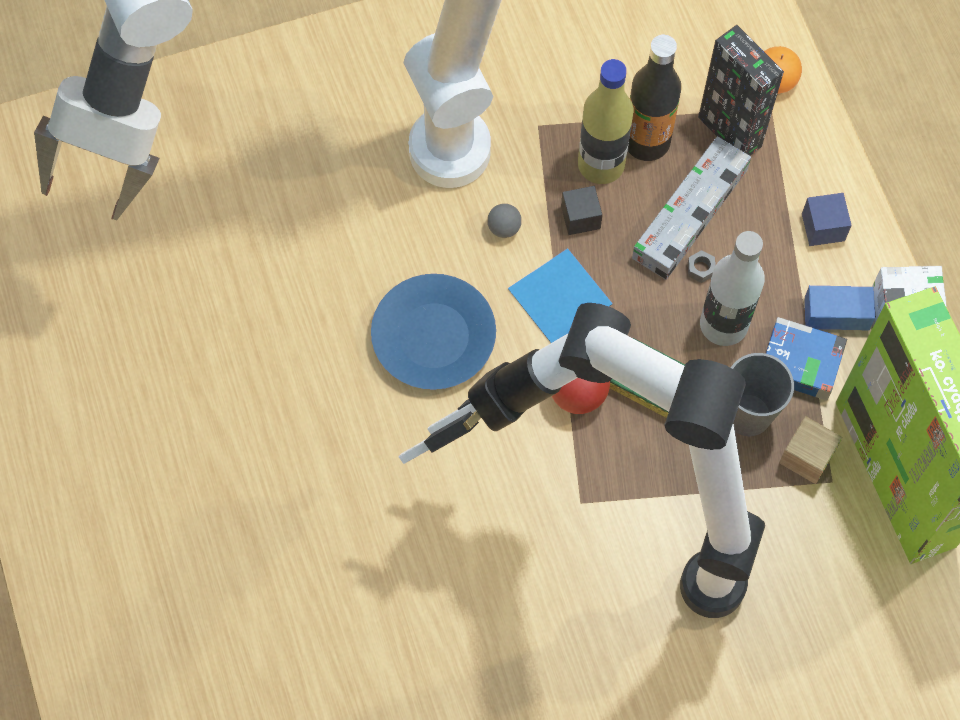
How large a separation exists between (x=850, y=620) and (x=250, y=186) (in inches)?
35.77

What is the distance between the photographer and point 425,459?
7.520ft

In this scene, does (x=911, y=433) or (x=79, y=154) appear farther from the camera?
(x=79, y=154)

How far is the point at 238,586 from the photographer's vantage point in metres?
2.234

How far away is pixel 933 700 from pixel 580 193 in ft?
2.412

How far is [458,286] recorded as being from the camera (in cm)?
235.7

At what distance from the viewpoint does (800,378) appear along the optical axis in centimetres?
229.9

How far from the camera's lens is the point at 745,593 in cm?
220.1

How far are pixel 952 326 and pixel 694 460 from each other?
381mm

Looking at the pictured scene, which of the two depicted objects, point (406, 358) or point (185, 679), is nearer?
point (185, 679)

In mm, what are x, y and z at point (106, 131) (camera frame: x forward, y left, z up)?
(2065, 401, 245)

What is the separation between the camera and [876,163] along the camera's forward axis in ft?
10.734

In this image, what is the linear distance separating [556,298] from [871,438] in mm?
419

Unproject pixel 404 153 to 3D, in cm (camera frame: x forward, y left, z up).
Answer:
(244.3, 9.6, 26.2)

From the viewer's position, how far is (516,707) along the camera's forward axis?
218.3 cm

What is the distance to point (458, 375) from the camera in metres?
2.316

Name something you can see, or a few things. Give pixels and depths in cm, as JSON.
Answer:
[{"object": "box", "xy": [807, 356], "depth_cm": 231.0}, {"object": "nut", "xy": [701, 258], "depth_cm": 237.8}]

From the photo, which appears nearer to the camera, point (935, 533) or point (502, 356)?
point (935, 533)
